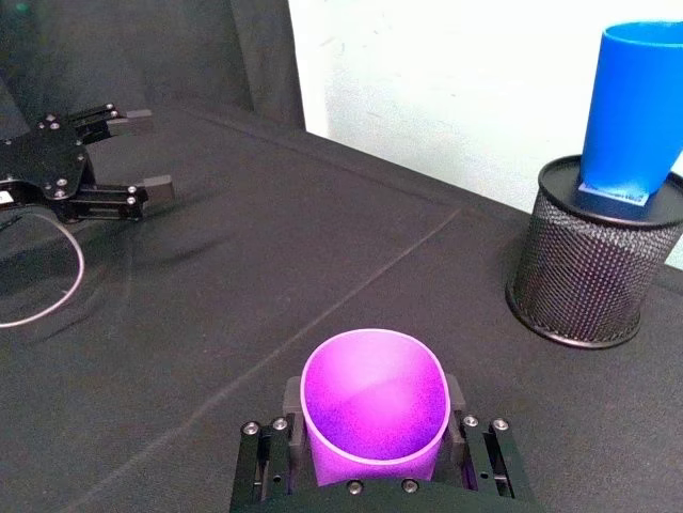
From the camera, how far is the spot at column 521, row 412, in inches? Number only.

9.5

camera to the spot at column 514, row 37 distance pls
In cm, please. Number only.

59.3

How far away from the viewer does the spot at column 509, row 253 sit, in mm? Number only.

355

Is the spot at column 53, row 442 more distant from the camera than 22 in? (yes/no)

No

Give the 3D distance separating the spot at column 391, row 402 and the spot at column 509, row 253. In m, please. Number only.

0.229

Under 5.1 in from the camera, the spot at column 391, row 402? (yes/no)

No

